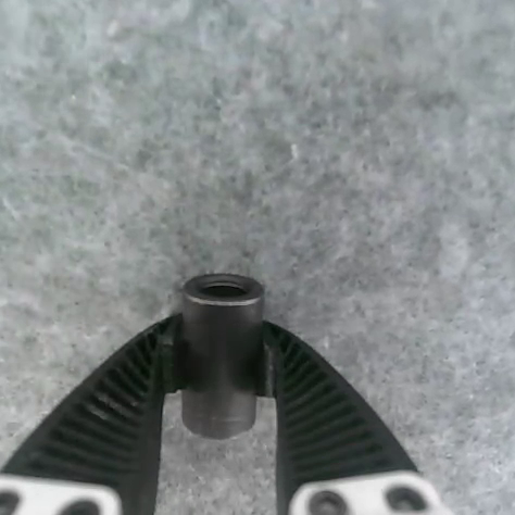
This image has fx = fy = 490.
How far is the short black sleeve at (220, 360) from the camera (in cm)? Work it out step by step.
True size ≈ 3.8 cm
Edges: (220, 274), (220, 438)
Size in the image = 438 − 274 = 164 px
Depth = focal length × true size / size in the image = 490 × 3.8 / 164 = 11.4 cm
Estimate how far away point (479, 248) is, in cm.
12.5
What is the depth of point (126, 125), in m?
0.113
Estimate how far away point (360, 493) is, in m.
0.074
